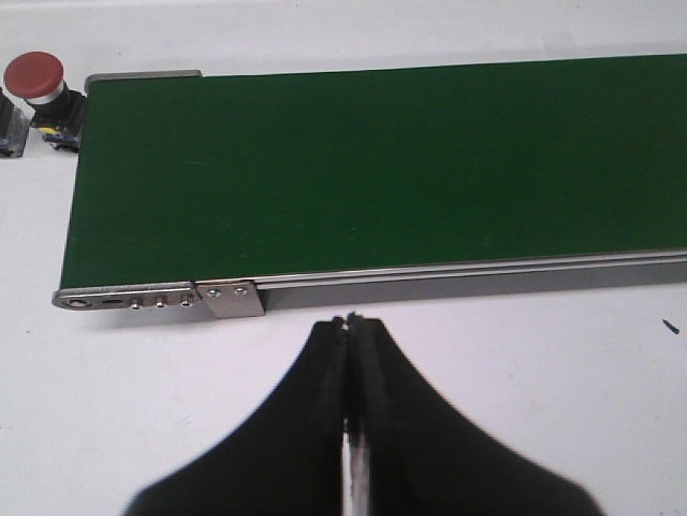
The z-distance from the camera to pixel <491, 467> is 2.5 inches.
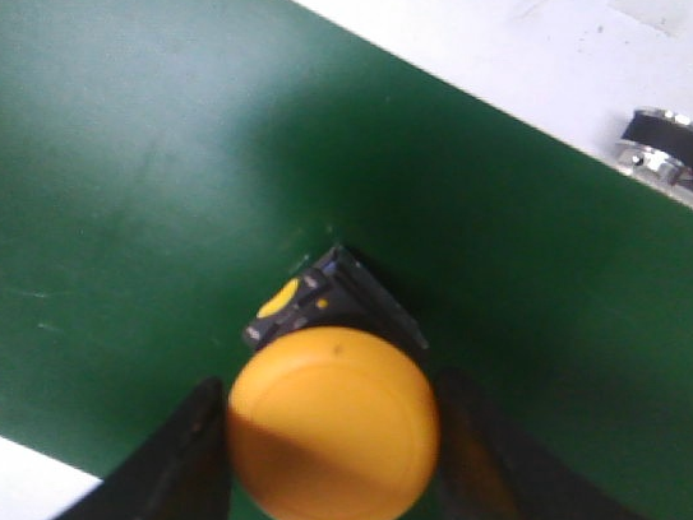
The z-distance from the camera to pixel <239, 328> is 7.2 inches.
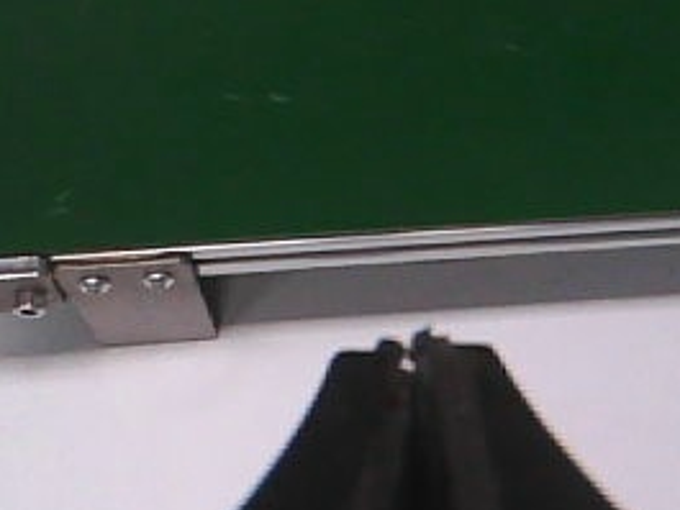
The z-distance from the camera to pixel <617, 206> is 12.3 inches.
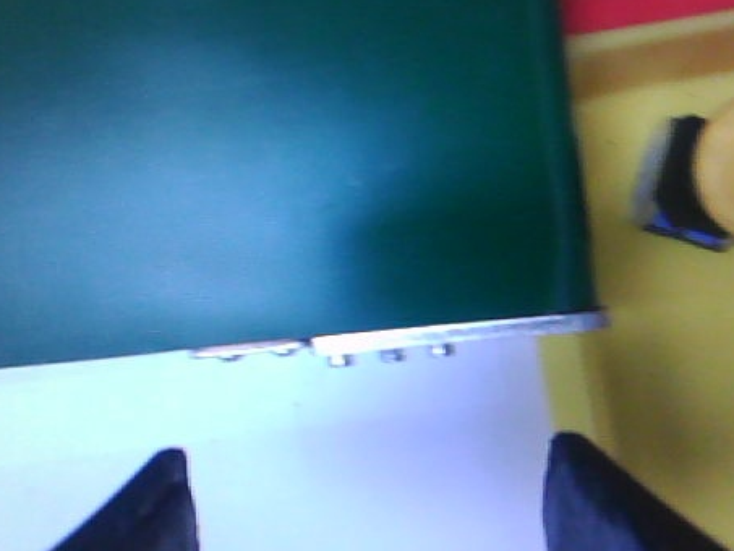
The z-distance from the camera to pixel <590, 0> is 9.8 inches.
